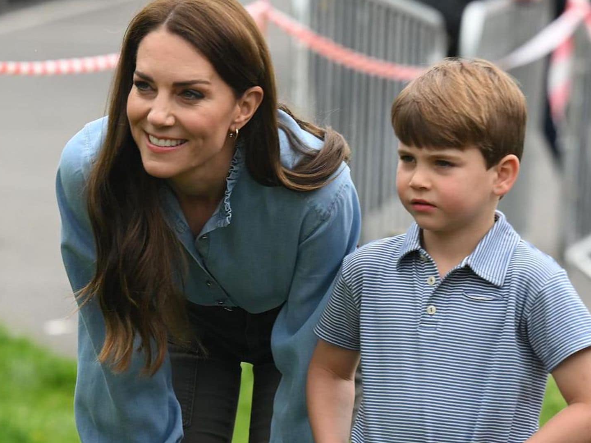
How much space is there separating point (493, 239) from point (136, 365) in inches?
53.2

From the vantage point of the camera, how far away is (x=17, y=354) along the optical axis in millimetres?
10443

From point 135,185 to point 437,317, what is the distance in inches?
41.2

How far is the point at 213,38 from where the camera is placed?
17.3ft

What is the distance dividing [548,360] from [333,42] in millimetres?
6589

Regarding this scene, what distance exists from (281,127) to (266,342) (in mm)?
751

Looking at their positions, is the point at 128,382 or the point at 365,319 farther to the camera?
the point at 128,382

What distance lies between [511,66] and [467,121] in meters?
7.87

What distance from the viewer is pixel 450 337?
4876mm

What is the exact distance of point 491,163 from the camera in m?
4.90

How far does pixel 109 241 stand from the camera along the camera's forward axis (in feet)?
18.7

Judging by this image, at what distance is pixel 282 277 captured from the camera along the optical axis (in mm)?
5980

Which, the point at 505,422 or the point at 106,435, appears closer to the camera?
the point at 505,422

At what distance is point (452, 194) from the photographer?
485 centimetres

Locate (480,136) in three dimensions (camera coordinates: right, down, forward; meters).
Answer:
(0.34, -0.16, 4.83)

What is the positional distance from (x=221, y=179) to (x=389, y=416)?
985 mm

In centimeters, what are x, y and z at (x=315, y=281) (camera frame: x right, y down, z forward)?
(5, 13, 589)

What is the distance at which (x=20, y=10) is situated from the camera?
32806 mm

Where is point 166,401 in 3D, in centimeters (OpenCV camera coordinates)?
(-31, 43, 624)

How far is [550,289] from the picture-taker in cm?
474
